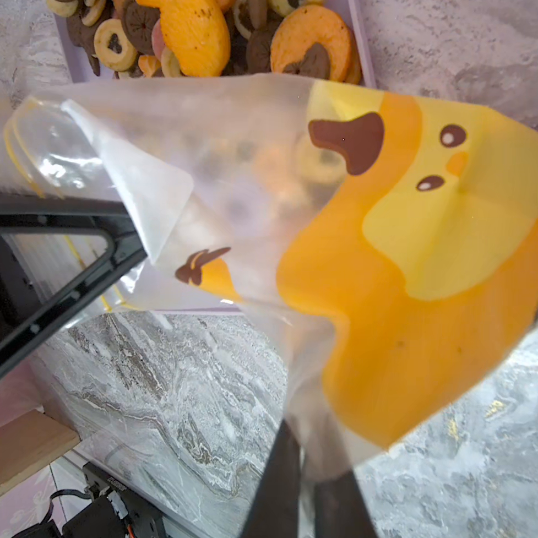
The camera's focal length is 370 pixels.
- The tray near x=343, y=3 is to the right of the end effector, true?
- yes
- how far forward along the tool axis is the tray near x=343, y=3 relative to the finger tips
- 14.0 centimeters
